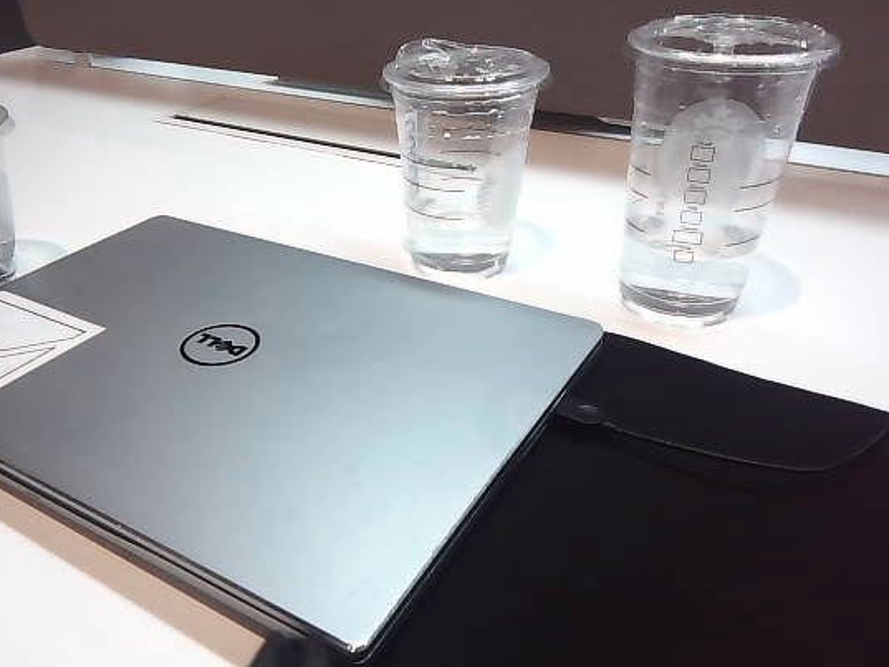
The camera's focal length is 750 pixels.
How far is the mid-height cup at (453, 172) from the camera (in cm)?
43.0
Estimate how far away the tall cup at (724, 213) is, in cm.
38.0
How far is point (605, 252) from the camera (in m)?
0.500
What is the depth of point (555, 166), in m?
0.643
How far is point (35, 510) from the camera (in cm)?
31.2
